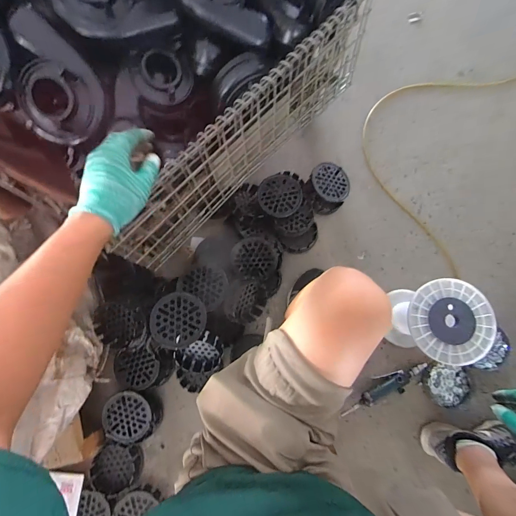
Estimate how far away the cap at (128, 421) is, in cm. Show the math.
Opposite edges: (101, 418), (162, 418)
Real size: about 17.4 cm
Apparent size = 162 - 101 = 61 px
Focal length: about 280 px
Distance = focal length * real size / apparent size = 280 * 17.4 / 61 = 79.9 cm
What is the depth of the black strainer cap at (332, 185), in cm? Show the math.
Opposite edges: (327, 162), (327, 214)
Real size: about 17.0 cm
Apparent size = 214 - 162 = 52 px
Distance = focal length * real size / apparent size = 280 * 17.0 / 52 = 91.5 cm
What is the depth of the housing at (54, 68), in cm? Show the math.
Opposite edges: (11, 11), (90, 137)
Real size: about 26.5 cm
Apparent size = sqrt((90 - 11)^2 + (137 - 11)^2) = 149 px
Distance = focal length * real size / apparent size = 280 * 26.5 / 149 = 49.8 cm
